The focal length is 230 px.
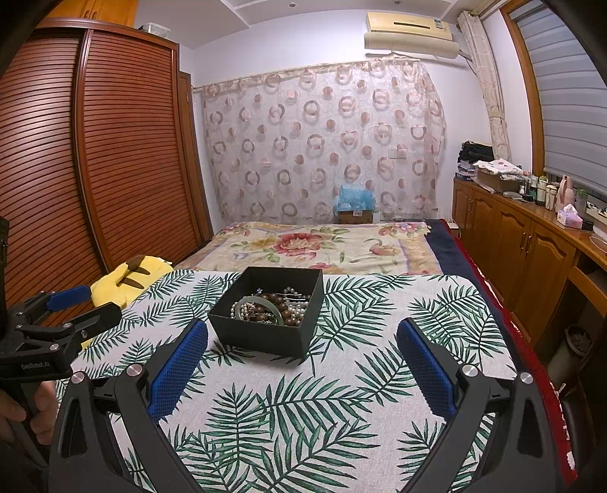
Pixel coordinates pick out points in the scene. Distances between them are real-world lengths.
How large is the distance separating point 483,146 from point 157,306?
237.4cm

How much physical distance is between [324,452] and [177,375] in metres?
0.175

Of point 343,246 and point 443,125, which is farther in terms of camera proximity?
point 443,125

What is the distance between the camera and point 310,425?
0.190 meters

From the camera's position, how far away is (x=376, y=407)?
196 mm

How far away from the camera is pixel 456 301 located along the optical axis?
0.314 m

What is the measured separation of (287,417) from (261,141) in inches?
87.96

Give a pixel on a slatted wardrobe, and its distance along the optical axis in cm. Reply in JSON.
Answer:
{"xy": [129, 152], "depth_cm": 81.3}

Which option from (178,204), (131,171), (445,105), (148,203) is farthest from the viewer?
(445,105)

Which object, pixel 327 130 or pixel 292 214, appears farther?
pixel 292 214

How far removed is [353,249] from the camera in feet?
3.930

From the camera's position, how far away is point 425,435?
0.501 feet

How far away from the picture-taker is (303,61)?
1.608m

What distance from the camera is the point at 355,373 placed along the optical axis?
0.798 ft

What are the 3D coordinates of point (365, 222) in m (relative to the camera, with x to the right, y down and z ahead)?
(0.541, -0.291, 1.941)

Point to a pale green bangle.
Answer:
(259, 301)

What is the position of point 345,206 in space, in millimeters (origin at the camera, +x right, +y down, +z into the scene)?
(390, -444, 2060)

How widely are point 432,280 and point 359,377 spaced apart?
23.6cm

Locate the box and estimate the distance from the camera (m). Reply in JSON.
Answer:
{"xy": [262, 338], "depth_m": 0.272}

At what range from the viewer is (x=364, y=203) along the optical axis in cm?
201.7
